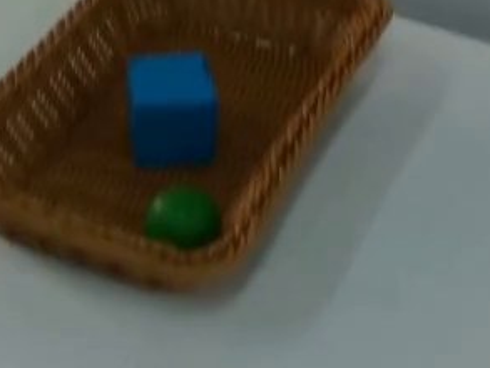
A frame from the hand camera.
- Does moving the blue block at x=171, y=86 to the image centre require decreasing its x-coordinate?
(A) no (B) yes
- A
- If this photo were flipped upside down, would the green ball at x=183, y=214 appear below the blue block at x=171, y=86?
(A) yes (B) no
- B
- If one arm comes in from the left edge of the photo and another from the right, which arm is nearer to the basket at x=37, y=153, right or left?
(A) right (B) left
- B
